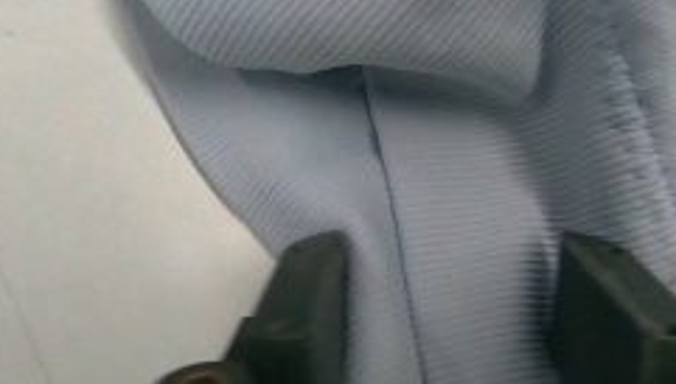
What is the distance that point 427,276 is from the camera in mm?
95

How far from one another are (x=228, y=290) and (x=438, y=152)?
0.047 metres

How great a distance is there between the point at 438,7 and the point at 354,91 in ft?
0.070

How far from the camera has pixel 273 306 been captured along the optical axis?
76 millimetres

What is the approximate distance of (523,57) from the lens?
106 mm

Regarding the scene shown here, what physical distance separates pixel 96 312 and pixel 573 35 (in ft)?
0.331

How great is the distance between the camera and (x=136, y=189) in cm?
12.5

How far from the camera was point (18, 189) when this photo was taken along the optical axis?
0.408 ft

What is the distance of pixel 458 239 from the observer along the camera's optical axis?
0.098 m

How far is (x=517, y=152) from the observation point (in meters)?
0.106

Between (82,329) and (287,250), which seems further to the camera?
(82,329)

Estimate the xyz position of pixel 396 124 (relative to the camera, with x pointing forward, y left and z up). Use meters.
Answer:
(0.107, -0.010, 0.012)

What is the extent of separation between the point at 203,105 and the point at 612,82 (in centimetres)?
8.0

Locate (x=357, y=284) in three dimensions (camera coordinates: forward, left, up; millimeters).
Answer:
(95, -3, -15)

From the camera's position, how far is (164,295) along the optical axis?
0.116 m

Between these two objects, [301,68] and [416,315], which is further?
[301,68]

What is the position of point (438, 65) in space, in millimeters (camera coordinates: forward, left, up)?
(114, -19, 23)

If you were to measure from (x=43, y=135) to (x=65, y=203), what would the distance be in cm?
1.6

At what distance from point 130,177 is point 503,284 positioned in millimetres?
76

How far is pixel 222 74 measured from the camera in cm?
12.6
